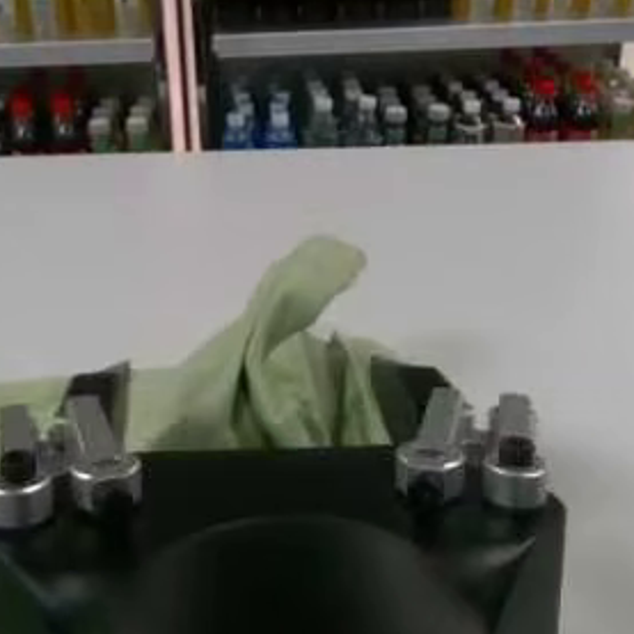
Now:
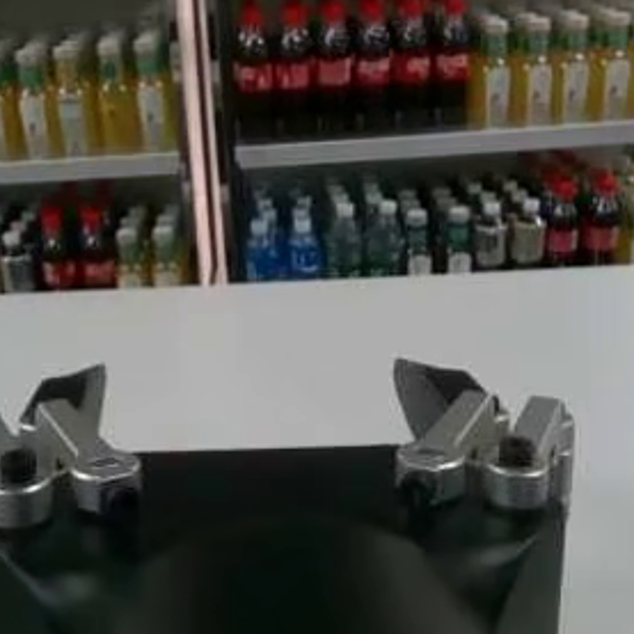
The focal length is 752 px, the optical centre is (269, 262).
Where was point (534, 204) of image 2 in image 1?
[514, 104]
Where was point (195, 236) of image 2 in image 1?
[170, 128]
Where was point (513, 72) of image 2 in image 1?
out of view
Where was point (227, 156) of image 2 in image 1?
[204, 46]
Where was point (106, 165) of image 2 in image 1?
[78, 51]
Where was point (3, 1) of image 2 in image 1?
out of view
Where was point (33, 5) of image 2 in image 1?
out of view
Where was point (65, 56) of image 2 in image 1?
out of view
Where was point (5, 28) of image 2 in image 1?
out of view
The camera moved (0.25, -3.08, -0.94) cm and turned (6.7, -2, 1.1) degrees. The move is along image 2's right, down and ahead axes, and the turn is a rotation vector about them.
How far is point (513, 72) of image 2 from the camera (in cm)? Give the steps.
Same point in image 1: out of view, so can't triangulate
Depth ~ 130.7 cm
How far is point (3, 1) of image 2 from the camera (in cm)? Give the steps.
Same point in image 1: out of view, so can't triangulate
Depth ~ 151.1 cm
